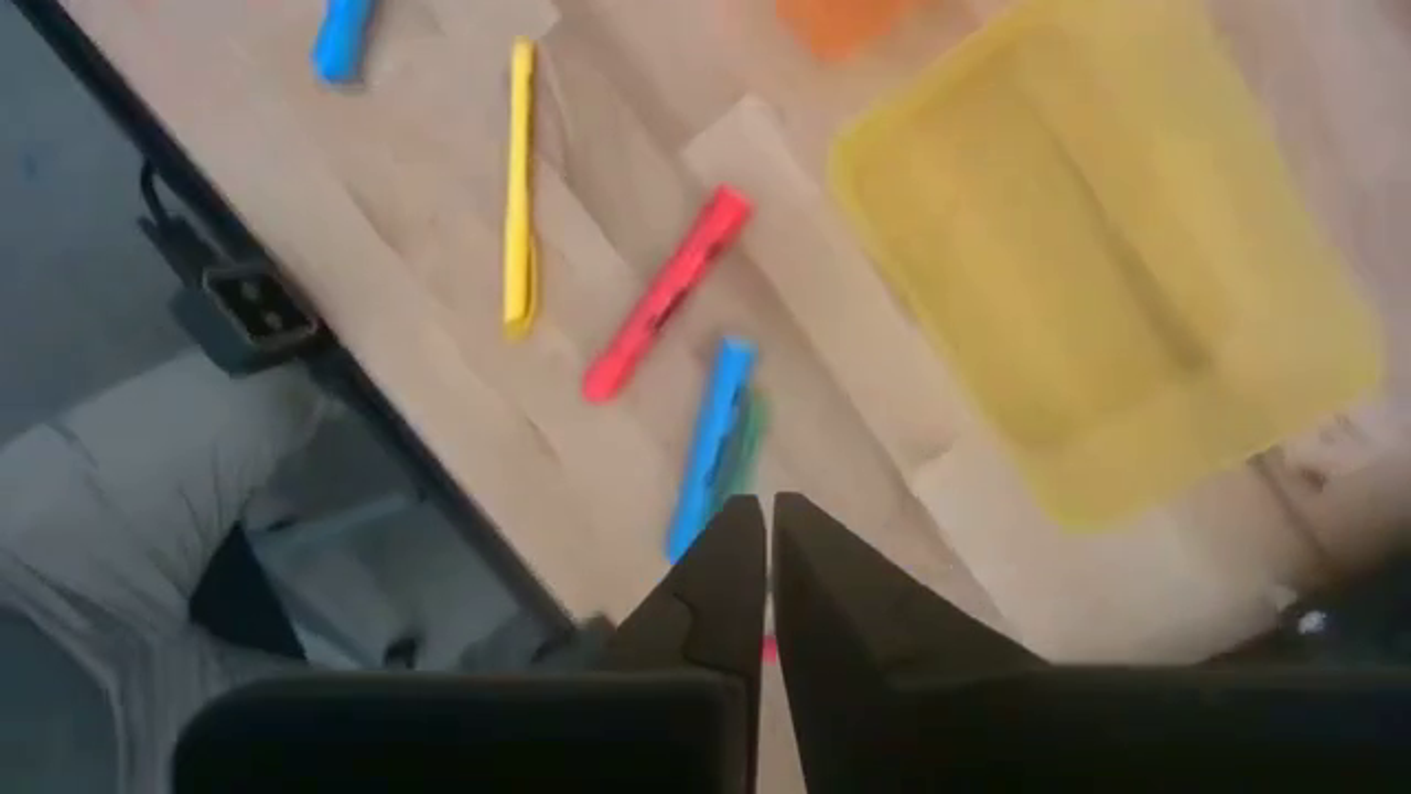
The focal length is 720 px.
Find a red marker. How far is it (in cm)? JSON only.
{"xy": [669, 292], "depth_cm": 33.0}
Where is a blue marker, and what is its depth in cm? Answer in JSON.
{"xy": [711, 442], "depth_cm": 34.8}
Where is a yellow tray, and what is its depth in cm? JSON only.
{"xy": [1103, 263], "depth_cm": 31.6}
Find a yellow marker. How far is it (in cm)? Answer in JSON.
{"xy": [519, 186], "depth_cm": 33.6}
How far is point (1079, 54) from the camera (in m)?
0.30
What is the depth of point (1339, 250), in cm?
30.3
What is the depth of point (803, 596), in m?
0.08
